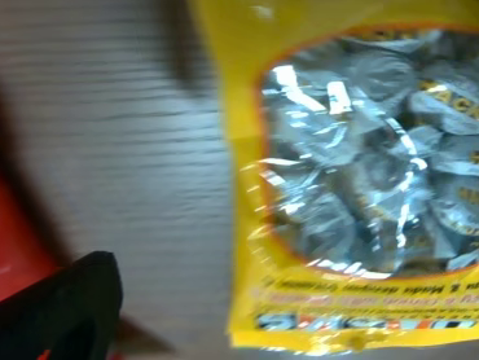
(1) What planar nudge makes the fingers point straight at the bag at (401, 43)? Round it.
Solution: right by 1 in; up by 2 in
